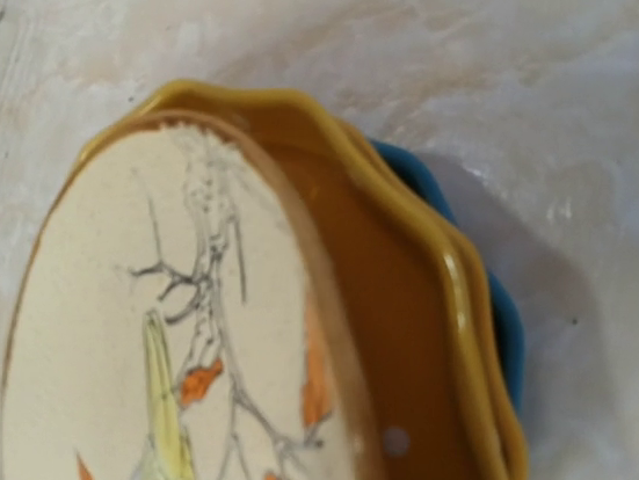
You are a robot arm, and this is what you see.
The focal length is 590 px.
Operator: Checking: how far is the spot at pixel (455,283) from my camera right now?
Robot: 10.8cm
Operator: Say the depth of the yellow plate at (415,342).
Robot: 10.8cm
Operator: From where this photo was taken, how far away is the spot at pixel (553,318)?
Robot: 16.9cm
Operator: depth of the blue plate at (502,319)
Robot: 17.1cm
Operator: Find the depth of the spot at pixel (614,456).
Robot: 15.8cm
